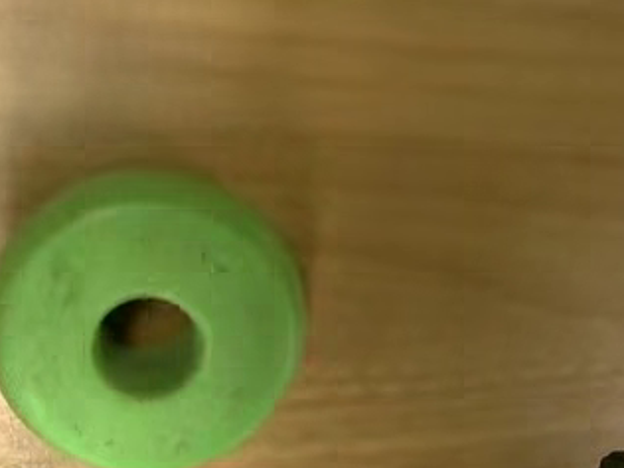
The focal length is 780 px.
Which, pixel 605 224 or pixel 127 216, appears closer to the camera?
pixel 127 216

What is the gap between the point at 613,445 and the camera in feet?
0.556

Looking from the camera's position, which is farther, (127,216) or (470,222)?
(470,222)

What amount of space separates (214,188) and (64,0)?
0.130 feet

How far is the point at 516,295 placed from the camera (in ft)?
0.508

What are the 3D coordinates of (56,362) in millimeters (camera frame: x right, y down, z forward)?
(-41, 20, 119)

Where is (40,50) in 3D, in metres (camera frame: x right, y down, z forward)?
(-0.045, -0.031, 0.124)

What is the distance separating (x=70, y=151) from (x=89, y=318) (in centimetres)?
3.1

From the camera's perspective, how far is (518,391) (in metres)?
0.161

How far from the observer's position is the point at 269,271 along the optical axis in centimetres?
12.3

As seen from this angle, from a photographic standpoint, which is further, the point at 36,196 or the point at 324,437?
the point at 324,437

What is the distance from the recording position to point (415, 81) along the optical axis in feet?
0.456

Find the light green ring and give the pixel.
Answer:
[149,243]

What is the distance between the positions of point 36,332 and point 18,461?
0.139ft

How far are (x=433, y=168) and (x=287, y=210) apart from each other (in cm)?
2.8

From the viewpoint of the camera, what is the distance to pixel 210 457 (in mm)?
131

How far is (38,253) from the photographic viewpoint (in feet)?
0.378

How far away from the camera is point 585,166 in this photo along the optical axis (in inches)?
5.91
